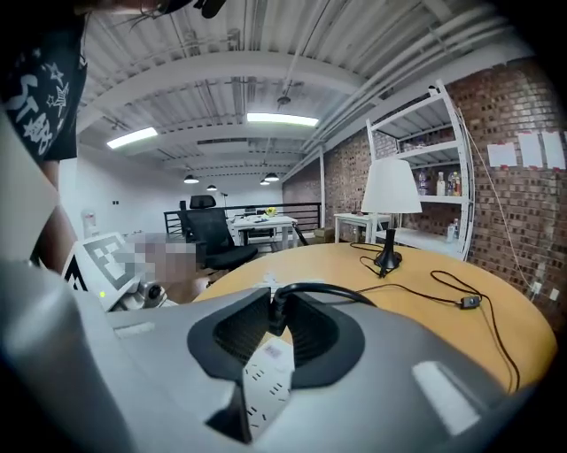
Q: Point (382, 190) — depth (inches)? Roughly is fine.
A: From the lens, point (382, 190) is about 13 in away.
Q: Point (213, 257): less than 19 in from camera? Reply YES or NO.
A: NO
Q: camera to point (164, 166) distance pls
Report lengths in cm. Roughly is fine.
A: The distance from the camera to point (164, 166) is 331 cm.
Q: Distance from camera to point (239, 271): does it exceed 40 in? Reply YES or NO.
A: NO
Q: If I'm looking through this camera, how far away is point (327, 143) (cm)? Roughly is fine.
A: The z-distance from the camera to point (327, 143) is 273 cm.
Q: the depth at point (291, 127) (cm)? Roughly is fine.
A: In camera coordinates, point (291, 127) has a depth of 238 cm.
